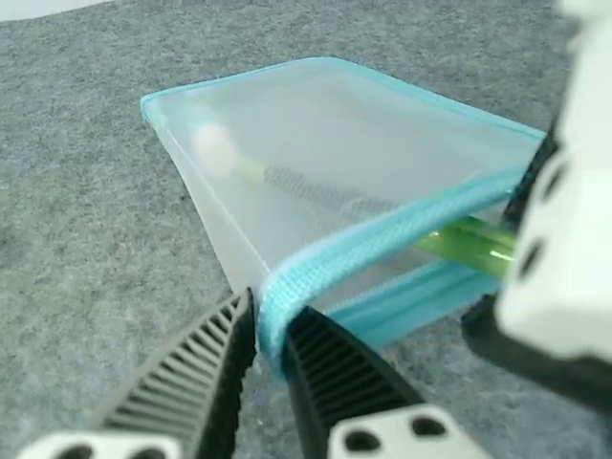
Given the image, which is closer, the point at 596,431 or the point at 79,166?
the point at 596,431

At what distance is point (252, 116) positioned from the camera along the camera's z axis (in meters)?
0.25

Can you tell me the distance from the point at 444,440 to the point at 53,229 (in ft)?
0.73

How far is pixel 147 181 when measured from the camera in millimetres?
238

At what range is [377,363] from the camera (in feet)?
0.32

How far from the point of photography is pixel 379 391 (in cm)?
9.0

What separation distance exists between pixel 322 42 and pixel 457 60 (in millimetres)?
88

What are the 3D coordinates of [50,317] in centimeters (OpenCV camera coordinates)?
(-12.0, 4.0, 20.5)

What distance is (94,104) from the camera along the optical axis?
27.3cm

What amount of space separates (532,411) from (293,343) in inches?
4.57

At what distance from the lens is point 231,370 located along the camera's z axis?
0.10 meters

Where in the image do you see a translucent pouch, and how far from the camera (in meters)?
[316,154], 0.227 meters

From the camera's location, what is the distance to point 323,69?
0.29m

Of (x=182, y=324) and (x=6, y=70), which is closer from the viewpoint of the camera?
(x=182, y=324)

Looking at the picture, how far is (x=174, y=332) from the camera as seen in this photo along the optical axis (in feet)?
0.64

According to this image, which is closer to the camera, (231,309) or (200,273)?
(231,309)

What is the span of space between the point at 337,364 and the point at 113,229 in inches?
6.62

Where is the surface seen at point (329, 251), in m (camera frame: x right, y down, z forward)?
(0.007, 0.005, 0.122)
